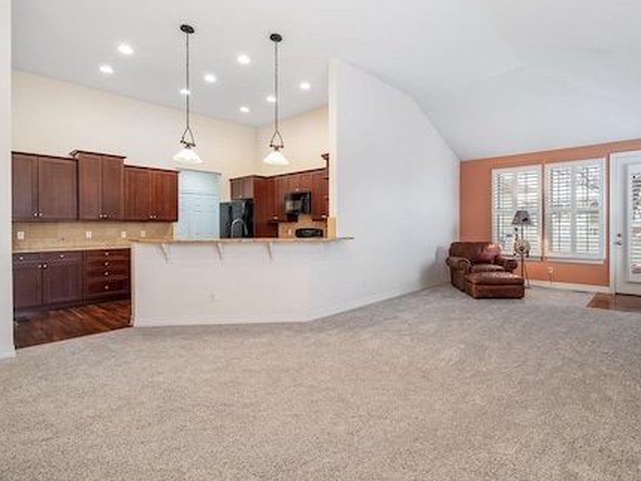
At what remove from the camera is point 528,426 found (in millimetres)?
2061

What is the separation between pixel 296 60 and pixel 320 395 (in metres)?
4.34

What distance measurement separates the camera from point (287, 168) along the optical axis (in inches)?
323

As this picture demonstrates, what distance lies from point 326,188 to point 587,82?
4.46 metres

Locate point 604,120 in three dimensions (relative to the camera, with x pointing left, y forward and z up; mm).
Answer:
(-4775, 5203, 2020)

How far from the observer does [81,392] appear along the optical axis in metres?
3.06

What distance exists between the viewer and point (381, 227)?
5.77 m

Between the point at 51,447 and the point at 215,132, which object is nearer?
the point at 51,447

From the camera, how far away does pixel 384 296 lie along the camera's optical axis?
5.89m

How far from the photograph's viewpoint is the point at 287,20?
4022 mm

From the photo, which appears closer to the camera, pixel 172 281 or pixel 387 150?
pixel 172 281

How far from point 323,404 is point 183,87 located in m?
5.76

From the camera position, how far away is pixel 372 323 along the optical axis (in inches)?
178

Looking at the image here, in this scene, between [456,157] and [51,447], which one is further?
[456,157]

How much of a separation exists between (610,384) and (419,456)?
176 cm

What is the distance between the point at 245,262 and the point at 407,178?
10.4ft

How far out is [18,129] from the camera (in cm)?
614

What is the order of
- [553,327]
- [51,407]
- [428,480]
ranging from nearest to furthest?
[428,480]
[51,407]
[553,327]

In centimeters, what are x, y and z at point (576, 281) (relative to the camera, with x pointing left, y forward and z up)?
(-487, 619, -78)

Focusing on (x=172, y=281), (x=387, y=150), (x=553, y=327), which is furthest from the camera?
(x=387, y=150)

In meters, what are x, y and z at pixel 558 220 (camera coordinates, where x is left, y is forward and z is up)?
(-4.71, 6.40, 0.40)

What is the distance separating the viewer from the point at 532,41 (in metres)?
3.72

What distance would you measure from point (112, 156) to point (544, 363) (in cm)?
698
